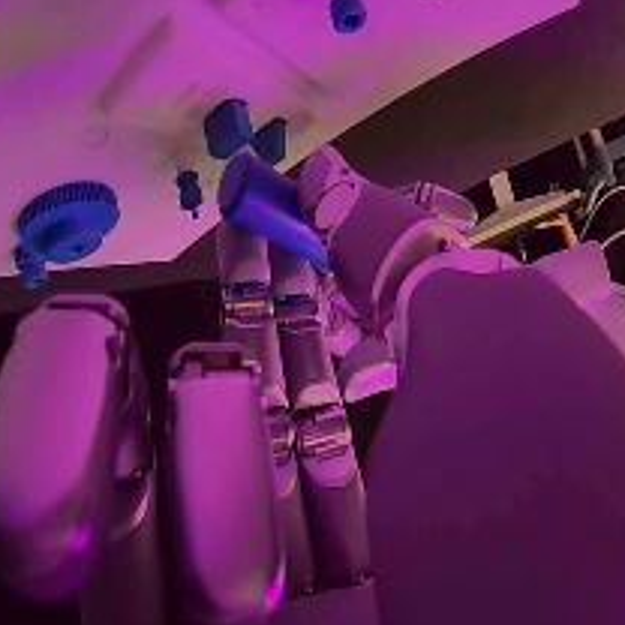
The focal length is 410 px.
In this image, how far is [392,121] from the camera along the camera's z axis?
31.1 centimetres

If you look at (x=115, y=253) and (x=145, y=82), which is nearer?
(x=145, y=82)

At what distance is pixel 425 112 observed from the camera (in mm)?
316

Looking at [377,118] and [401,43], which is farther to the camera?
[377,118]

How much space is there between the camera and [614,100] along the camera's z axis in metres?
0.408

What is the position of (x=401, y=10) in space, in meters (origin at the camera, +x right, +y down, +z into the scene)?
(0.039, -0.120, 0.177)

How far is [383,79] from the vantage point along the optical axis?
237mm

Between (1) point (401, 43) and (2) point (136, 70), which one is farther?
(1) point (401, 43)

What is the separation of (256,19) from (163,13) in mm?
39

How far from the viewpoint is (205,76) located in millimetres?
177

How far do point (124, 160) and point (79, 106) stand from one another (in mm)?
51

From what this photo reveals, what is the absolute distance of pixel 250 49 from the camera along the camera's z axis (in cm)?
17.1

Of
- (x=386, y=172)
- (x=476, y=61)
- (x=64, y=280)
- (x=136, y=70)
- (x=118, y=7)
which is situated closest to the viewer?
(x=118, y=7)

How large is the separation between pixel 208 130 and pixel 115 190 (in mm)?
79

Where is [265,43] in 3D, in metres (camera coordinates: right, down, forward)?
(-0.024, -0.097, 0.171)

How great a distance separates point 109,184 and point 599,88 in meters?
0.490

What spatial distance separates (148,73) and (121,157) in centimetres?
6.1

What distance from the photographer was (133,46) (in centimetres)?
14.7

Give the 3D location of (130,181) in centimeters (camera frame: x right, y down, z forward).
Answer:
(-11.4, -6.5, 23.8)

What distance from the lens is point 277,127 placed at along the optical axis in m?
0.229

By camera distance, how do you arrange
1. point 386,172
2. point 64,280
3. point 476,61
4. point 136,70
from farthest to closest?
1. point 386,172
2. point 64,280
3. point 476,61
4. point 136,70

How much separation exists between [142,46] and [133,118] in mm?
40

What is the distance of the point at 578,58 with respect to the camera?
283mm
